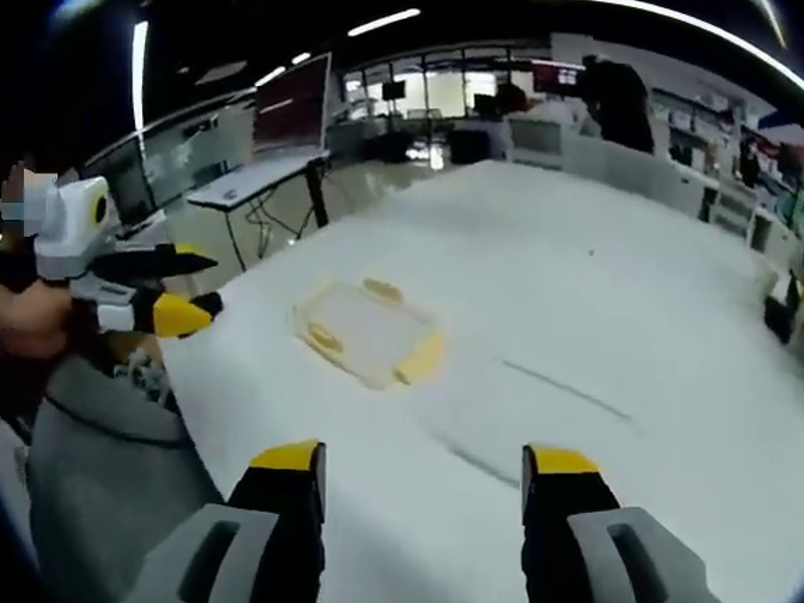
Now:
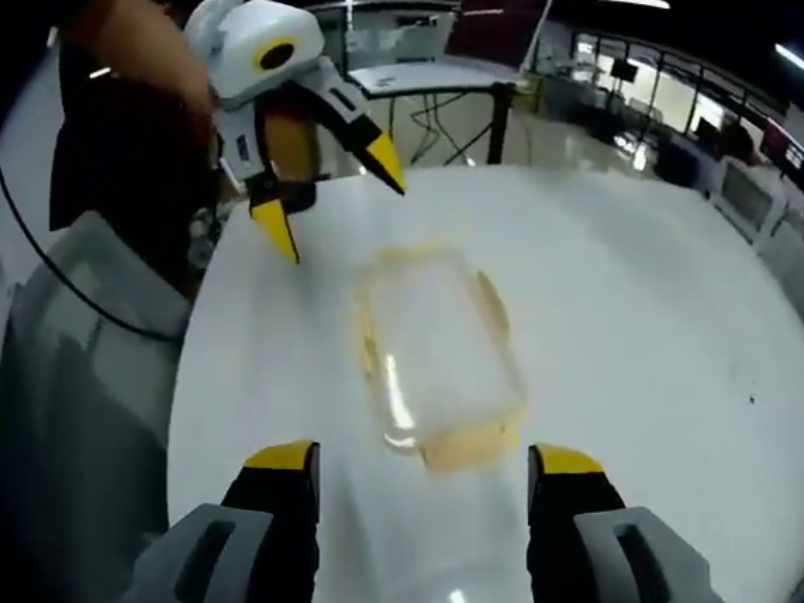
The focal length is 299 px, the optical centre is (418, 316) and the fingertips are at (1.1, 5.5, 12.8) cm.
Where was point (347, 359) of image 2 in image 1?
[318, 367]
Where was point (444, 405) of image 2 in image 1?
[390, 350]
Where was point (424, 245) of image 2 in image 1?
[317, 292]
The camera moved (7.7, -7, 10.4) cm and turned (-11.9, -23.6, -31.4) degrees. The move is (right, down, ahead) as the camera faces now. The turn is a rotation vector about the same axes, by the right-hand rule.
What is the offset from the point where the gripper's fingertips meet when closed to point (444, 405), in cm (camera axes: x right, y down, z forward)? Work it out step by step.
Same point in image 1: (390, 350)
Lens distortion: small
Without the rotation = (390, 350) rotated by (11.9, 23.6, 31.4) degrees = (513, 304)
Shift in y = 304 − 405 = -101 px
Pixels from centre = 304 − 316 = -12 px
Depth = (focal length × move down − pixels from centre × move ahead) / shift = (299 × (-7) − (-12) × 10.4) / (-101) = (-2093 − (-124.8)) / (-101) = -1968.2 / (-101) = 19.5 cm
Right of the camera ≈ 1.7 cm
Down from the camera ≈ 6.0 cm
Offset = (right, down, depth) − fingertips = (1.7, 6.0, 19.5) − (1.1, 5.5, 12.8) = (0.6, 0.5, 6.7) cm
Between the fingers? no
